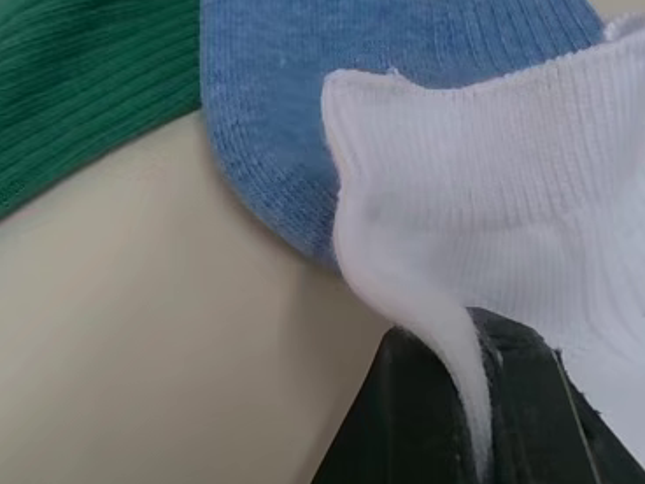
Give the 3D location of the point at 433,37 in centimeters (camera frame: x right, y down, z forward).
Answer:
(2.0, -3.7, 12.5)

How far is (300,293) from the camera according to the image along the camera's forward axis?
0.352 feet

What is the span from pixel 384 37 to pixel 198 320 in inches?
2.28

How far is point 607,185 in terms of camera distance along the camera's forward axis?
0.10 m

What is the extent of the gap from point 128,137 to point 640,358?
3.45 inches

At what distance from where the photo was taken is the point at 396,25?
124mm

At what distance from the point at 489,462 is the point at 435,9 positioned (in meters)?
0.09

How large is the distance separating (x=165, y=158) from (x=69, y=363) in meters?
0.04

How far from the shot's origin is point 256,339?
4.06 inches

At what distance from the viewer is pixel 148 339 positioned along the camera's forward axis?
0.10m

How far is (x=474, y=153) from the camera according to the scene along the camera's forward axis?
9.3 cm

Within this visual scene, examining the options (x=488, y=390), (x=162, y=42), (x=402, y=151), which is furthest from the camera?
(x=162, y=42)

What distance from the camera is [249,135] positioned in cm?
10.3

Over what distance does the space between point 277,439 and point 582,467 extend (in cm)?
4.7

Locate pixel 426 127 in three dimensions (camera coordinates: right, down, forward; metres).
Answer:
(0.014, -0.015, 0.092)

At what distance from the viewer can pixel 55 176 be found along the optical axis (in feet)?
0.37

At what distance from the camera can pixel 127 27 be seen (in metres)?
0.12

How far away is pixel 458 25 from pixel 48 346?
0.290 ft

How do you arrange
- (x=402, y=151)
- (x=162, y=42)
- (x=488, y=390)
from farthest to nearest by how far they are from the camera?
(x=162, y=42) > (x=402, y=151) > (x=488, y=390)

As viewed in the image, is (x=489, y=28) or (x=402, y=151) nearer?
(x=402, y=151)

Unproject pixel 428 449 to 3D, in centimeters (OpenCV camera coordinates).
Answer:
(1.0, 1.9, 6.1)

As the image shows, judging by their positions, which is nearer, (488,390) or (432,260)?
(488,390)
